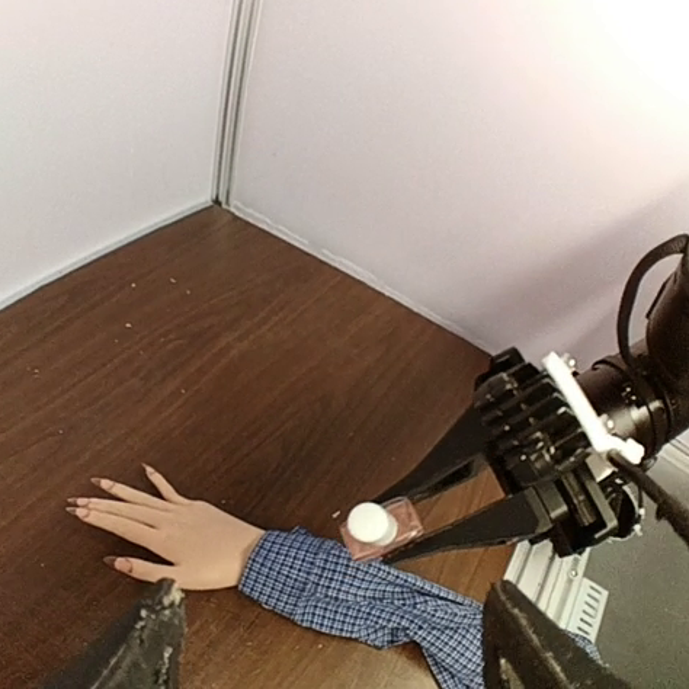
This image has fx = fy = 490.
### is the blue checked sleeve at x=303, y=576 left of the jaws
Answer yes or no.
Yes.

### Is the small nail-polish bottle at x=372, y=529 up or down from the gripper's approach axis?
Down.

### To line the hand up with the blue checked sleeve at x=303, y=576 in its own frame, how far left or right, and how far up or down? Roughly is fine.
Left 25 millimetres, then down 225 millimetres.

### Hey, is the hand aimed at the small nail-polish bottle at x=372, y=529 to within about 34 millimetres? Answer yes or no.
No.

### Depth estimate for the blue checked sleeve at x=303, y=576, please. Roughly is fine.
Roughly 365 millimetres.

